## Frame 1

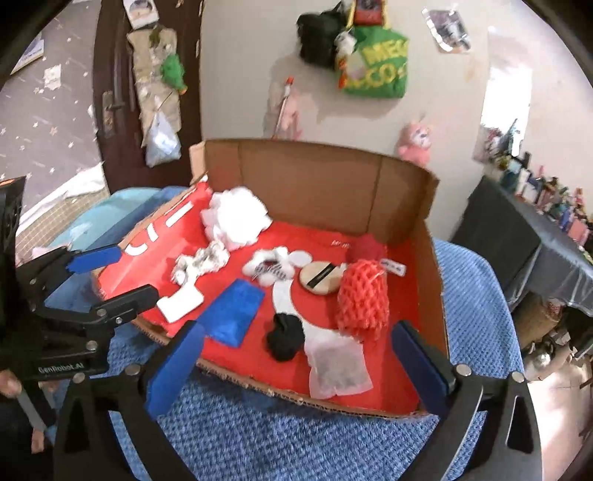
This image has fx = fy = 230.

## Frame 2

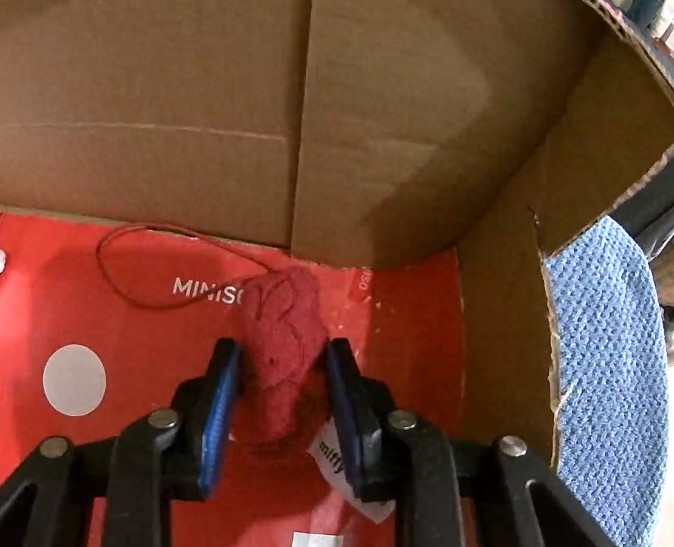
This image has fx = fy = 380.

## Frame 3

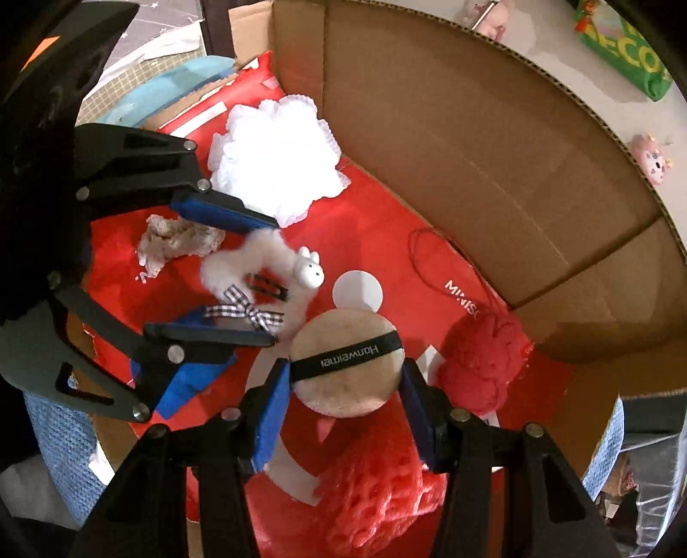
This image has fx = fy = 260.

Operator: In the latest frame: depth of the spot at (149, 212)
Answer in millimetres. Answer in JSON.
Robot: {"answer_mm": 163}
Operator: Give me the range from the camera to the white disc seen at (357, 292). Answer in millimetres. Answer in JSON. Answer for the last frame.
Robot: {"answer_mm": 164}
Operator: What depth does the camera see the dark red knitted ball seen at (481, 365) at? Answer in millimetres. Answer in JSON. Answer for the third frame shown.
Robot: {"answer_mm": 127}
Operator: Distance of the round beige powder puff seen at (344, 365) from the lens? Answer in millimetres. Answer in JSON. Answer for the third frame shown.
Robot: {"answer_mm": 113}
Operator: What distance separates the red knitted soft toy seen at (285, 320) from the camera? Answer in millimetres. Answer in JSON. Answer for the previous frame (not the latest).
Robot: {"answer_mm": 123}
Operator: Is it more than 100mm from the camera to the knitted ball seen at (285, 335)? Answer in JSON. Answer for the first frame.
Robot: {"answer": true}
